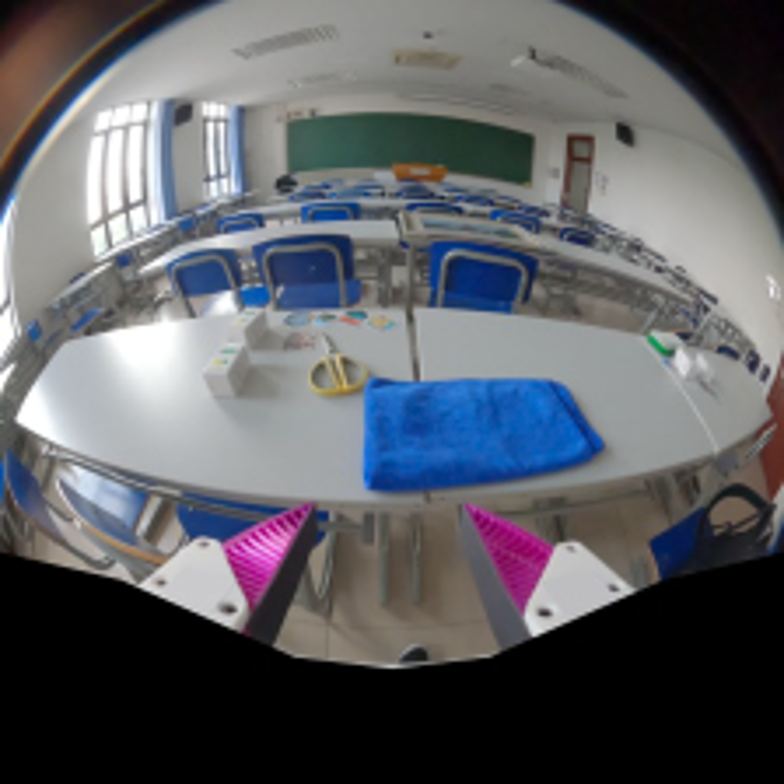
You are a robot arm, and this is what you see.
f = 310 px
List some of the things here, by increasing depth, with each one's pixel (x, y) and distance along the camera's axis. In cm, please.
- blue towel: [418, 435], 32.9 cm
- small white box: [225, 372], 36.8 cm
- yellow scissors: [334, 376], 42.0 cm
- small white box: [246, 327], 45.7 cm
- colorful sticker: [299, 341], 49.8 cm
- blue chair: [463, 274], 98.4 cm
- blue chair: [215, 271], 100.5 cm
- blue chair: [316, 271], 105.8 cm
- blue chair: [239, 222], 159.2 cm
- blue chair: [330, 211], 170.7 cm
- blue chair: [530, 222], 174.0 cm
- blue chair: [572, 236], 175.4 cm
- green chalkboard: [372, 138], 488.7 cm

